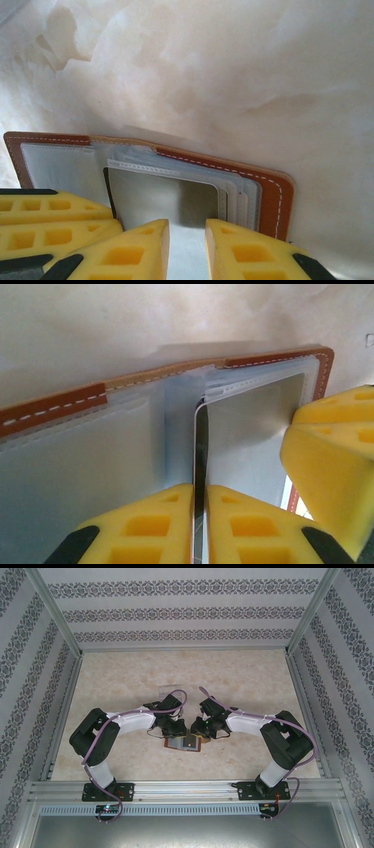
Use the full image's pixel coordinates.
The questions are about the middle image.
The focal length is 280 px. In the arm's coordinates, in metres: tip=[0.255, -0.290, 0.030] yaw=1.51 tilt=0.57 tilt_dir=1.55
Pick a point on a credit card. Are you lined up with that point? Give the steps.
Credit card: pixel (249, 436)
Spot straight below the gripper: (184, 478)
Offset right in the picture ≈ 0.033 m
Offset up in the picture ≈ 0.007 m
Picture right, in the arm's axes = (cos(yaw), sin(yaw)) = (cos(1.51), sin(1.51)) = (0.061, 0.998)
Picture up, in the arm's axes = (-sin(yaw), cos(yaw)) = (-0.998, 0.061)
Move = offset right × picture right + offset up × picture up = 0.033 × (0.061, 0.998) + 0.007 × (-0.998, 0.061) = (-0.005, 0.033) m
Goal = tip + move = (0.255, -0.290) + (-0.005, 0.033) = (0.250, -0.257) m
Length of the move = √((-0.005)² + 0.033²) = 0.033 m
Lined up (within 0.02 m)? 0.033 ≥ 0.02, so no
